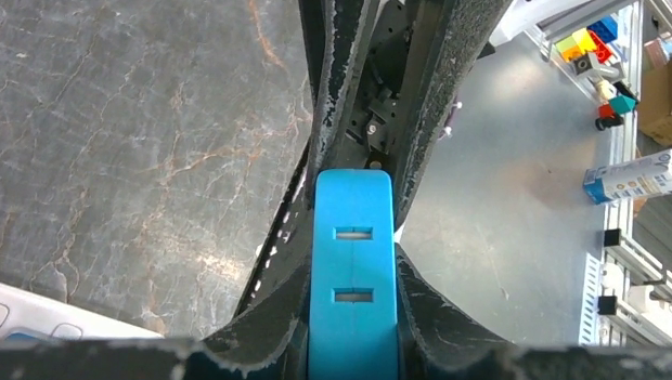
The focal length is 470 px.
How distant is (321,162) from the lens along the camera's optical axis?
0.113 metres

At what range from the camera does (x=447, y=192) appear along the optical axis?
1.805 ft

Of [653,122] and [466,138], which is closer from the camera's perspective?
[466,138]

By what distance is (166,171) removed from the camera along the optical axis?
0.383 m

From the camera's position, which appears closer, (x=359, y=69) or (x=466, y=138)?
(x=359, y=69)

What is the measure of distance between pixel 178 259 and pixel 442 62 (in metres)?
0.321

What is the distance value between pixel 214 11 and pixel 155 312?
27.0 cm

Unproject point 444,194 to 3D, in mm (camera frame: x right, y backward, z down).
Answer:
(129, -546, 5)

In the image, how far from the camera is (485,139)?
0.610 meters

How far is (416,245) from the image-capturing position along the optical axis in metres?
0.508

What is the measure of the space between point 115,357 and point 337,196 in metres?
0.068

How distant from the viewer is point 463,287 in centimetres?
53.0

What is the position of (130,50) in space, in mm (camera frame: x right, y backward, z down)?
(-167, -389, -114)

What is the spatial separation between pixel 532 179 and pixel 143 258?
0.517 metres

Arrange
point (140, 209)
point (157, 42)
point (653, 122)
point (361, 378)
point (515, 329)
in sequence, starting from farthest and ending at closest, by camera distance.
1. point (653, 122)
2. point (515, 329)
3. point (157, 42)
4. point (140, 209)
5. point (361, 378)

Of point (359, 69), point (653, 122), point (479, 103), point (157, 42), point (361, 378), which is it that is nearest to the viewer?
point (361, 378)

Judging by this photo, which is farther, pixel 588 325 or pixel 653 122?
pixel 653 122

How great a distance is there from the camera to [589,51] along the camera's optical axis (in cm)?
77.1

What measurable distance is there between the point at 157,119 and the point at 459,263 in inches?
13.90

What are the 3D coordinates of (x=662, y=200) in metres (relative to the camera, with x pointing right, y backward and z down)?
(1.970, -2.702, 0.065)

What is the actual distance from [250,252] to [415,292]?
32.4 cm

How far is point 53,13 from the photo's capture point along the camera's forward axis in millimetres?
364

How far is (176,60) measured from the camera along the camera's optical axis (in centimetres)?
40.8
